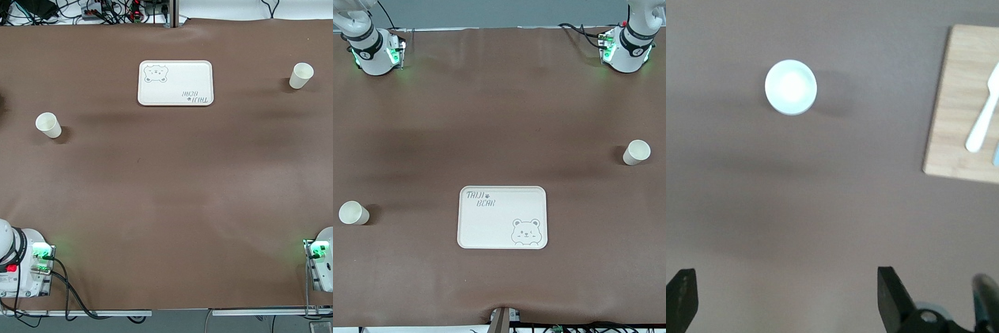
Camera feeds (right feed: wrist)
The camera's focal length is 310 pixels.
Question: How distant is the wooden cutting board at (956, 126) from the surface at (931, 288)? [millimetres]
Answer: 312 millimetres

Question: So how far is the surface at (908, 68) from the surface at (775, 99)? [millimetres]
Answer: 222 millimetres

Question: Measure the straight-line distance from the surface at (891, 278) to the surface at (989, 330). [millimetres]
Answer: 44 millimetres

